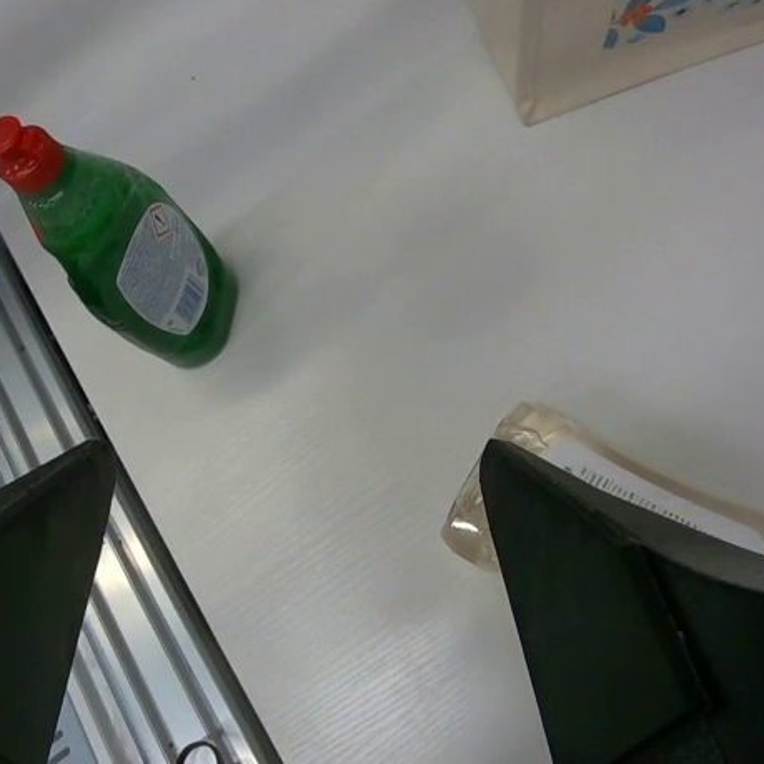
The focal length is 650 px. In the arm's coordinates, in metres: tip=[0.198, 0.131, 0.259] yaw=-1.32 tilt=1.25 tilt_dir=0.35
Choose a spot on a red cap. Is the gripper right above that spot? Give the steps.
Red cap: at (27, 163)
Going straight down, the gripper lands at: (420, 553)
Offset right in the picture ≈ -0.143 m
Offset up in the picture ≈ 0.156 m
Picture right, in the arm's axes = (cos(yaw), sin(yaw)) = (cos(-1.32), sin(-1.32)) = (0.248, -0.969)
Picture up, in the arm's axes = (-sin(yaw), cos(yaw)) = (0.969, 0.248)
Move = offset right · picture right + offset up · picture up = -0.143 · (0.248, -0.969) + 0.156 · (0.969, 0.248) = (0.116, 0.177) m
New position = tip + move = (0.198, 0.131) + (0.116, 0.177) = (0.314, 0.308) m
Distance to move = √(0.116² + 0.177²) = 0.212 m
Lined up (within 0.02 m)? 0.212 ≥ 0.02, so no
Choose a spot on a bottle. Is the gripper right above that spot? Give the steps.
Bottle: at (142, 268)
Going straight down, the gripper lands at: (420, 553)
Offset right in the picture ≈ -0.131 m
Offset up in the picture ≈ 0.148 m
Picture right, in the arm's axes = (cos(yaw), sin(yaw)) = (cos(-1.32), sin(-1.32)) = (0.248, -0.969)
Picture up, in the arm's axes = (-sin(yaw), cos(yaw)) = (0.969, 0.248)
Move = offset right · picture right + offset up · picture up = -0.131 · (0.248, -0.969) + 0.148 · (0.969, 0.248) = (0.111, 0.164) m
New position = tip + move = (0.198, 0.131) + (0.111, 0.164) = (0.309, 0.295) m
Distance to move = √(0.111² + 0.164²) = 0.198 m
Lined up (within 0.02 m)? 0.198 ≥ 0.02, so no
